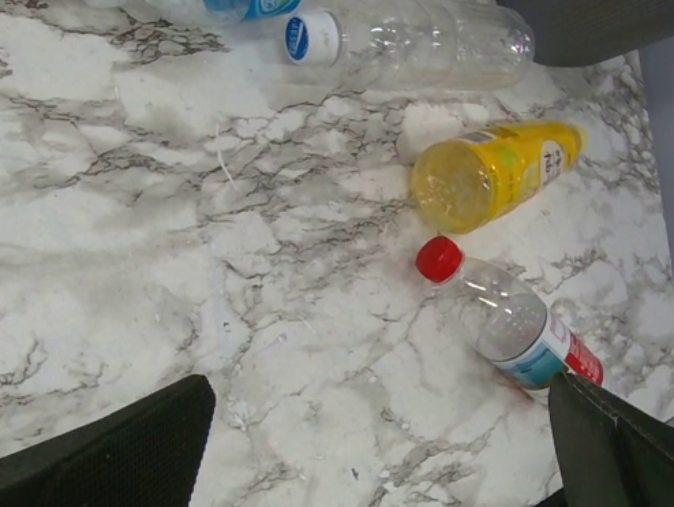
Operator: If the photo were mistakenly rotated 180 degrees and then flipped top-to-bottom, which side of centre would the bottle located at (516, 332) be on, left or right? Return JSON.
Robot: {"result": "left"}
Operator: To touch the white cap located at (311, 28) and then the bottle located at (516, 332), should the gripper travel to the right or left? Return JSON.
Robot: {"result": "right"}
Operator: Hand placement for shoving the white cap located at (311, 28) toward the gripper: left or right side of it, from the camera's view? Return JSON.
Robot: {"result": "left"}
